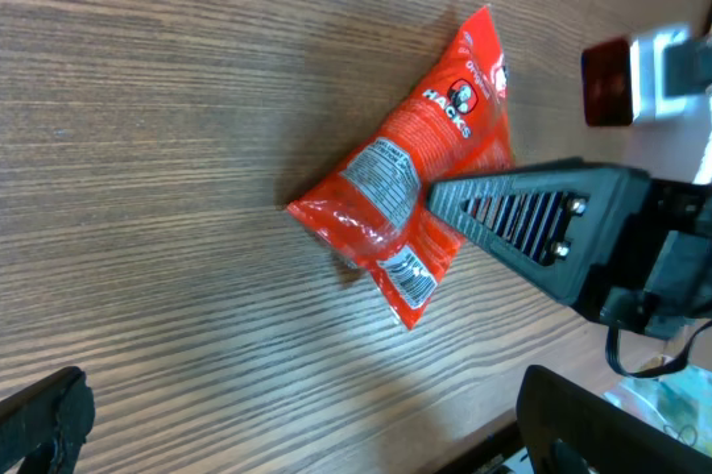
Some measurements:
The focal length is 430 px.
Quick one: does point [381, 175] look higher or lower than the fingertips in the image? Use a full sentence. Point [381, 175] is higher in the image.
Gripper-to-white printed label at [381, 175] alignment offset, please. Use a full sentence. To line the gripper up with the white printed label at [381, 175], it should move 39 mm right and 5 mm up.
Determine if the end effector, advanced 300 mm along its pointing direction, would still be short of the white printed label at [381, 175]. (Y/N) N
